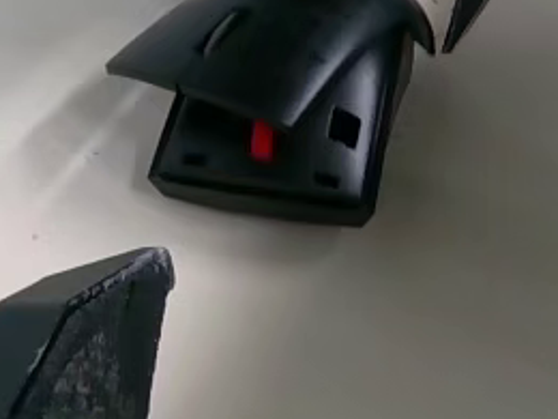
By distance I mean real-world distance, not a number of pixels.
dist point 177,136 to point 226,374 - 65 millimeters
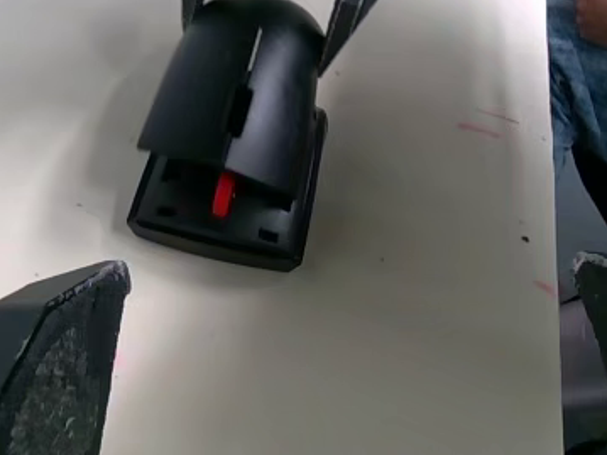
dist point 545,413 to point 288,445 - 80 millimeters
